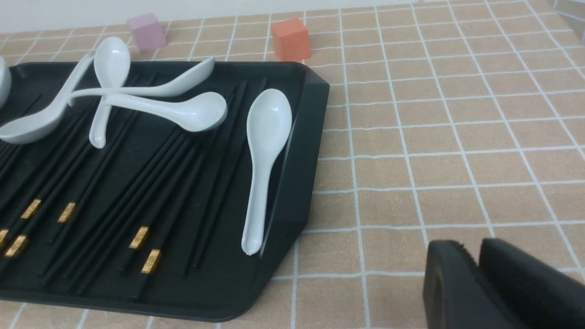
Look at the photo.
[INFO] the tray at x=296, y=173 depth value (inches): 12.7
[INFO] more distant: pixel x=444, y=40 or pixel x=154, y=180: pixel x=444, y=40
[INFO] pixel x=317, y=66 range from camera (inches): 18.9
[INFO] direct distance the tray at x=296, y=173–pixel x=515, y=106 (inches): 9.0
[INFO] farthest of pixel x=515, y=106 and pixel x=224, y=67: pixel x=224, y=67
